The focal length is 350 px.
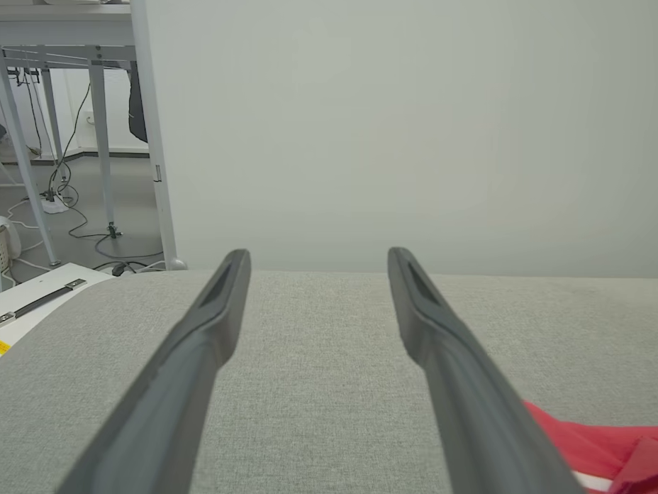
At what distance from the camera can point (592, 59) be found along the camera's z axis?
21.79 inches

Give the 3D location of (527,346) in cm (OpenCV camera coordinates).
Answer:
(19.5, 9.8, 35.3)

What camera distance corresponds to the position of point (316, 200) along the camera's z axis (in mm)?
656

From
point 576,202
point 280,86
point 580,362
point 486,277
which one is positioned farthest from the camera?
point 576,202

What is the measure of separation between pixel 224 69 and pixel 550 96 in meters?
0.544

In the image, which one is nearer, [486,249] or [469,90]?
[469,90]

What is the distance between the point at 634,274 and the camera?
71.5 centimetres

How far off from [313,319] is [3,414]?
0.275 metres

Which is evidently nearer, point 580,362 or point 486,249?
point 580,362

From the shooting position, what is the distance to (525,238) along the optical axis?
0.684 metres

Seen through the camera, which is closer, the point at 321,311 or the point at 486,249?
the point at 321,311

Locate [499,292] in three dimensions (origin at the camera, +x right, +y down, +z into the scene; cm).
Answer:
(21.6, 5.8, 45.5)

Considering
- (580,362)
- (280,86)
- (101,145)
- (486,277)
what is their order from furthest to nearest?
(101,145) > (280,86) > (486,277) > (580,362)

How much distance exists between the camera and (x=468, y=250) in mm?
696

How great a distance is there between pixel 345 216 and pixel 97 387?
487 mm

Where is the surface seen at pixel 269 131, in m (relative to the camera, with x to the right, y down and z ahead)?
(-0.107, -0.206, 0.603)

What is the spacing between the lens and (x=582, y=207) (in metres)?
0.657

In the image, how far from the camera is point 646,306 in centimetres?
44.5

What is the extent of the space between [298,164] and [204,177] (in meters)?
0.183

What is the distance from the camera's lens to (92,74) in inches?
43.29

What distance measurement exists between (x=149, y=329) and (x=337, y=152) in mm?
423

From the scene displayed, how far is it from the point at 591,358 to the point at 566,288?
16.6 cm

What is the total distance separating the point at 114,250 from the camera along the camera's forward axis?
119.2 centimetres
